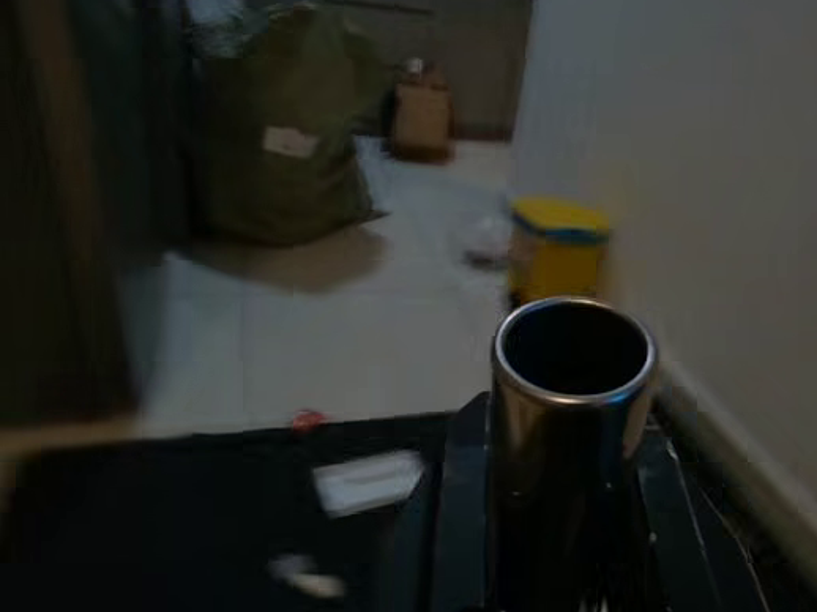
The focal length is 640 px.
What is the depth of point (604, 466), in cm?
7.2
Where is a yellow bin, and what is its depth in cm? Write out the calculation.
Pixel: (559, 248)
Edges: (508, 252), (608, 252)
Size in the image = 608 - 508 = 100 px
Physical size ≈ 21.8 cm
Distance from the camera = focal length · physical size / size in the image = 640 · 21.8 / 100 = 139.5 cm
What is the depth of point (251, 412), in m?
1.021
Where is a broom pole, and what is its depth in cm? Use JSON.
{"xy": [568, 429], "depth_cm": 7.0}
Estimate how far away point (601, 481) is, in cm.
7.3
